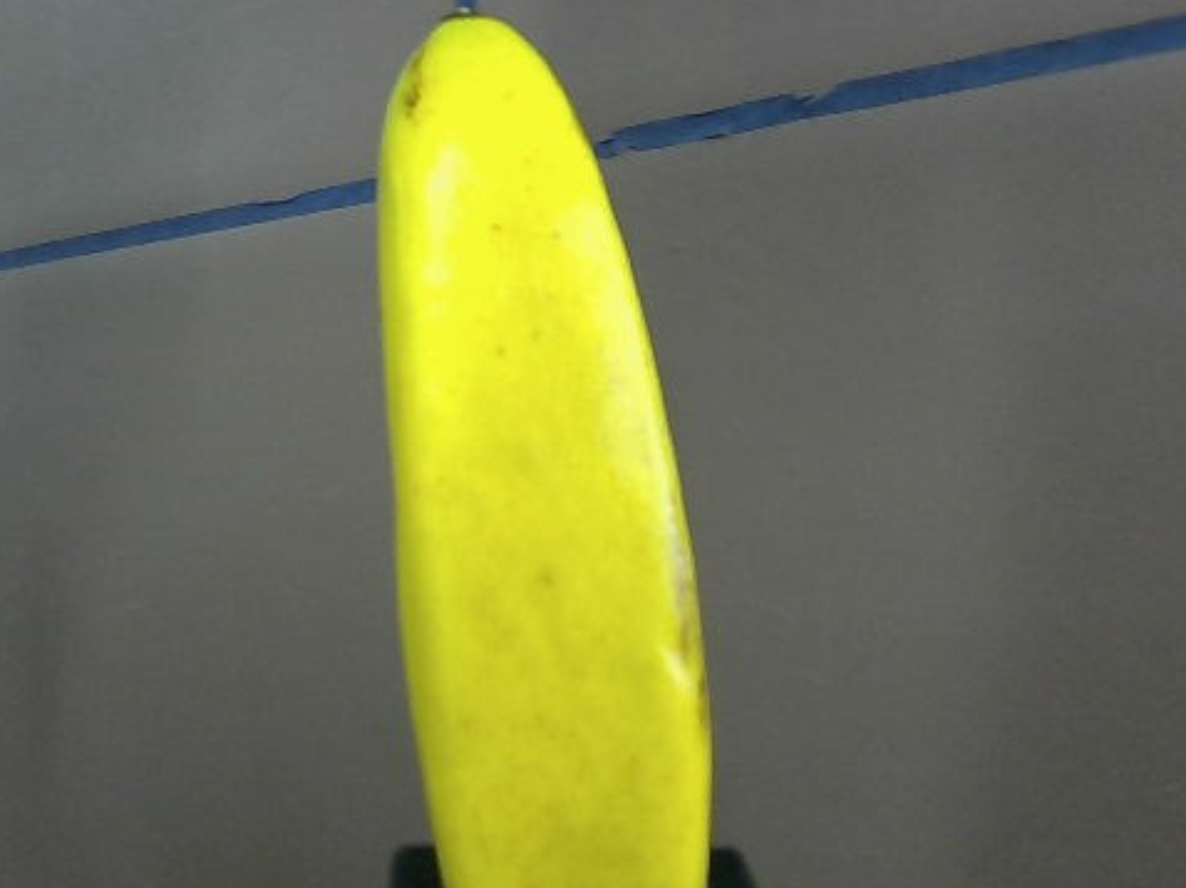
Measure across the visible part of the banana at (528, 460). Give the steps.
Real span ≈ 3.3 cm
Opposite edges: (394, 476), (670, 445)
Span in pixels = sqrt((670 - 394)^2 + (476 - 445)^2) = 278 px
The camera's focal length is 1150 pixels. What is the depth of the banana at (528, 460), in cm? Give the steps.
Depth = focal length * real span / span in pixels = 1150 * 3.3 / 278 = 13.7 cm
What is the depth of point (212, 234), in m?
0.516
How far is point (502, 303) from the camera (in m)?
0.141
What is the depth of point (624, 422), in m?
0.136
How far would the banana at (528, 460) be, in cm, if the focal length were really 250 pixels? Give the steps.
Depth = focal length * real span / span in pixels = 250 * 3.3 / 278 = 3.0 cm
